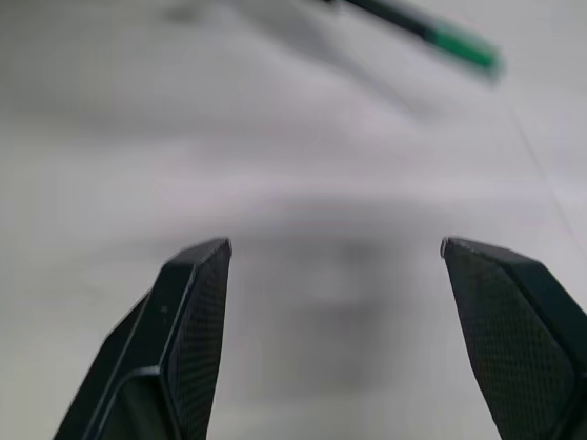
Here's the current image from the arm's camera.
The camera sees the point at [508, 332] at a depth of 0.072 metres.
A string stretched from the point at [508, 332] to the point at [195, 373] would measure 0.054 metres.
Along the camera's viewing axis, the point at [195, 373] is 0.068 metres out.
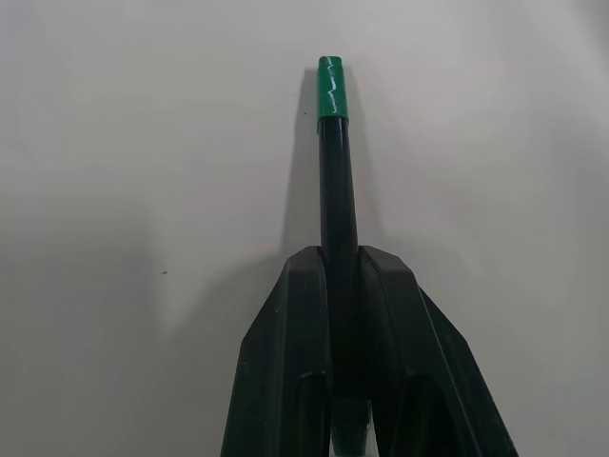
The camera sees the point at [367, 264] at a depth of 0.083 metres.
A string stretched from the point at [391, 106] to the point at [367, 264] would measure 0.070 metres.
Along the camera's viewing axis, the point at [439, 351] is 0.061 metres out.
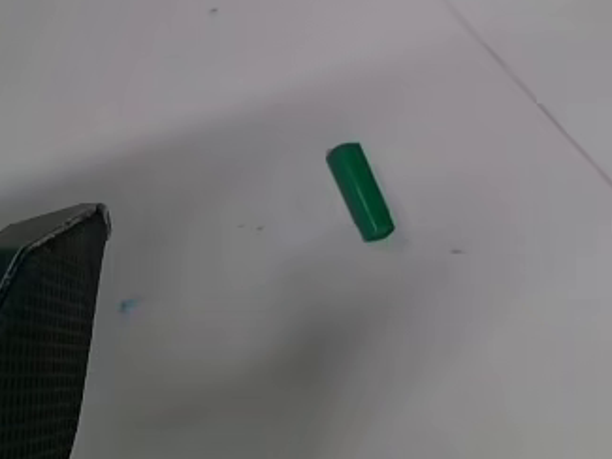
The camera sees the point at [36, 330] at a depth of 0.074 metres.
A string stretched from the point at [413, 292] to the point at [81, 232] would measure 0.165 metres.
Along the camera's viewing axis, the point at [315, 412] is 0.203 metres out.
